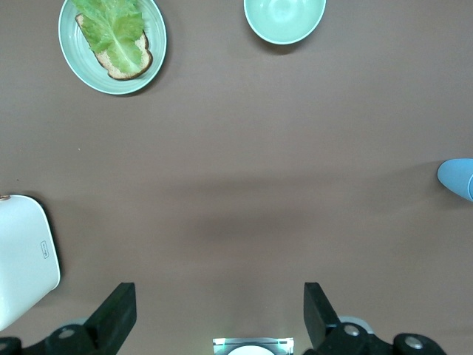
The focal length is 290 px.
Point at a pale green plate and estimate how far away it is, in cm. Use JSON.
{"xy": [81, 59], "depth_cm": 53.9}
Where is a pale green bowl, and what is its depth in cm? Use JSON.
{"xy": [279, 21], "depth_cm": 51.1}
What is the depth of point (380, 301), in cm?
64.9
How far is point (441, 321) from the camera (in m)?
0.655
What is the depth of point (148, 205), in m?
0.617
